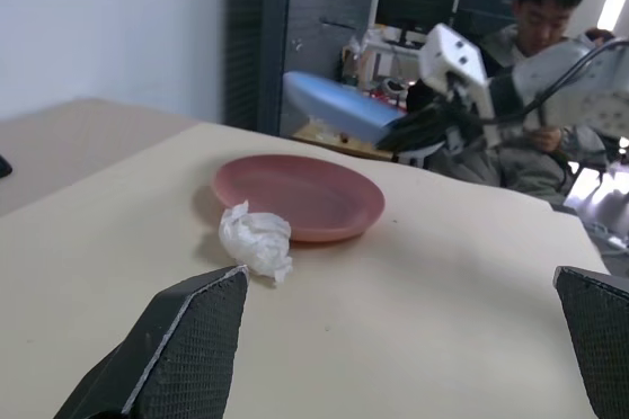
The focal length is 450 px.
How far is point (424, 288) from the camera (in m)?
0.406
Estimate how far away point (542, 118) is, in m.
0.380
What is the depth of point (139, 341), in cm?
6.5
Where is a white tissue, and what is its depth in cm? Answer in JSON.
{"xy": [256, 239], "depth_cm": 37.4}
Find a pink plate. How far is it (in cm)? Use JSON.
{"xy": [329, 203], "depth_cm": 52.2}
